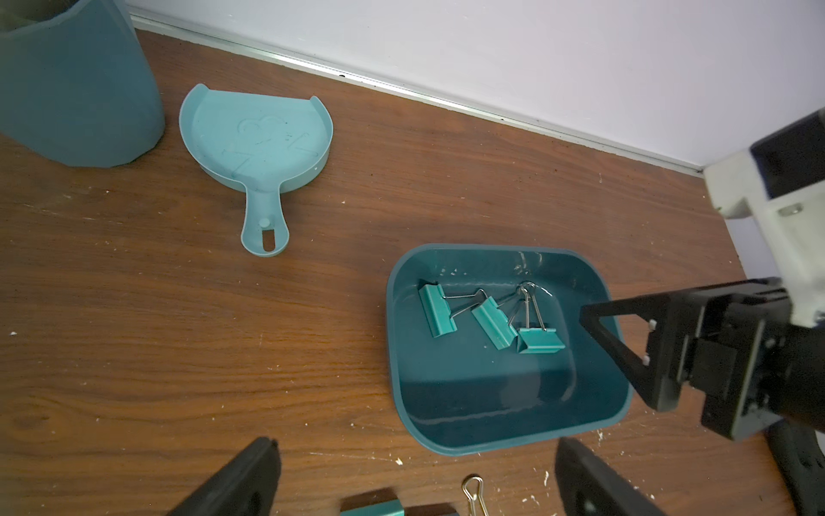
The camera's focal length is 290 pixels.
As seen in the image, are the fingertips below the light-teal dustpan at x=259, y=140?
yes
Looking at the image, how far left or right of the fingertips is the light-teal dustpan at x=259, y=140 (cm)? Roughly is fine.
left by 17
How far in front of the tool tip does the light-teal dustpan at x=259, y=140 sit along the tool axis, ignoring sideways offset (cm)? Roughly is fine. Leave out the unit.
28
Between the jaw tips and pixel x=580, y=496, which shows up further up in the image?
the jaw tips
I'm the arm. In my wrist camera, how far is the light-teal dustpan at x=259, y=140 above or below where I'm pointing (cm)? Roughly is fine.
up by 7
